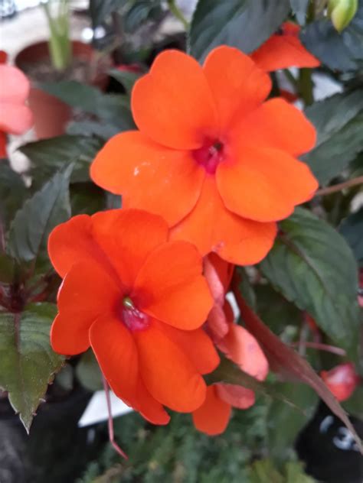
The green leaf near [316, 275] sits 253 mm from the camera.
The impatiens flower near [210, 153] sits 235 mm from the camera.
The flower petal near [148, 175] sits 224 mm from the camera.
